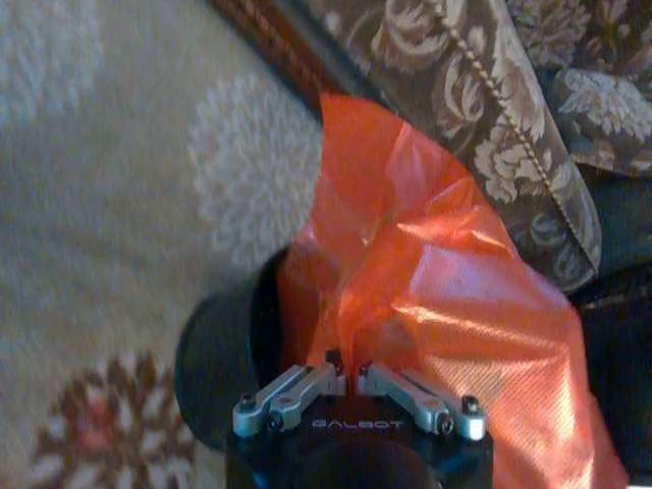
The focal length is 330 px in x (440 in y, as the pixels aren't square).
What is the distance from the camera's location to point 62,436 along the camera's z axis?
45.3 centimetres

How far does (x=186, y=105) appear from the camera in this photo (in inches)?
27.59

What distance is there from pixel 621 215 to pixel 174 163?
1.33 metres

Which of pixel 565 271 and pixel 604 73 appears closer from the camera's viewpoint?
pixel 565 271

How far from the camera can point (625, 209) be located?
1.07 m

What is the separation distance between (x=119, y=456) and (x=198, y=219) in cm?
32.9

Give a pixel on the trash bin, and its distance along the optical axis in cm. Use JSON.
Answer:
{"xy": [220, 356], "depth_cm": 46.2}

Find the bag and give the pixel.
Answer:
(448,295)

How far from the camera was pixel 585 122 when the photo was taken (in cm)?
105.7

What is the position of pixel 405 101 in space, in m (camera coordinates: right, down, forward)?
(0.159, -0.234, 0.699)

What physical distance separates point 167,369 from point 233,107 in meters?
0.46

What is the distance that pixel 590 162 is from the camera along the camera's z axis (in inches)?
40.94

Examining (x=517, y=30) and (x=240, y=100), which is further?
(x=517, y=30)

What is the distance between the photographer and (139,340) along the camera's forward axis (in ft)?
1.77

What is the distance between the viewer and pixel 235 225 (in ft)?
2.35

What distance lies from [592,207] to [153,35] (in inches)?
48.28

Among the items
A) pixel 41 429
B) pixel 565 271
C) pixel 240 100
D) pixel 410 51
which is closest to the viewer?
pixel 41 429

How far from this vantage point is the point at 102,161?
0.57 metres

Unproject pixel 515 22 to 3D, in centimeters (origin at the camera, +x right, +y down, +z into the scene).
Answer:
(62.7, -57.5, 111.3)
